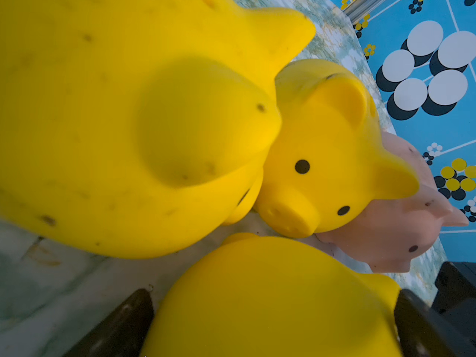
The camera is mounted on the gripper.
Distance the end effector must still advance to draw even with the pink pig located at (393, 231)?
1: 85 mm 2: 41 mm
1
whats the distance to the yellow pig located at (88, 111) from the gripper fingers
1: 40 mm 2: 19 mm 3: 83 mm
3
Relative to the gripper, how far over to the left or right is the pink pig located at (393, 231)?
1: left 96 mm 2: right 96 mm
2
